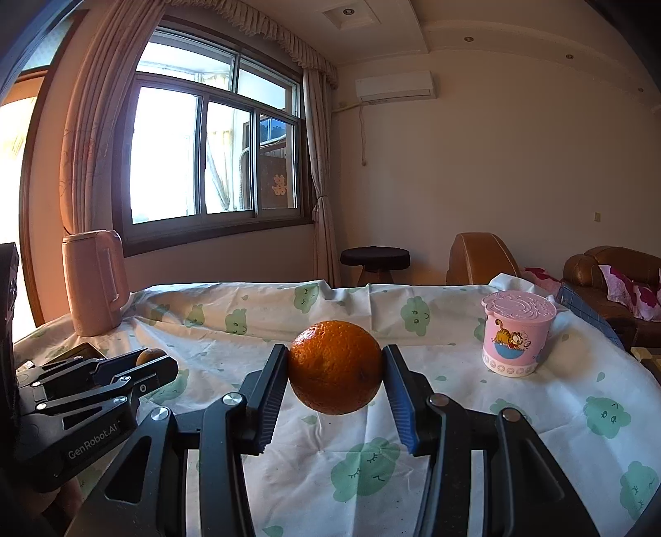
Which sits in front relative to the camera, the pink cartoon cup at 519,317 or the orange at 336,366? orange
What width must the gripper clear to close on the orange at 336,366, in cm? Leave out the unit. 4.2
